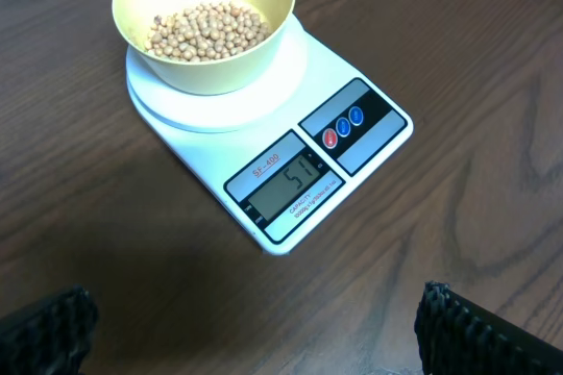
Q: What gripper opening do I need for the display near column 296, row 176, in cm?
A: 2.0cm.
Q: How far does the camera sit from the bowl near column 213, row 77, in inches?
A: 8.4in.
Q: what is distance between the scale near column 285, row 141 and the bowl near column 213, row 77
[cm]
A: 6.7cm.
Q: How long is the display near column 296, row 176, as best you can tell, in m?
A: 0.050m.
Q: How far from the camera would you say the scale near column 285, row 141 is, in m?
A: 0.244m.
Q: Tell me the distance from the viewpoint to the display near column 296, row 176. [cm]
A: 23.5cm.
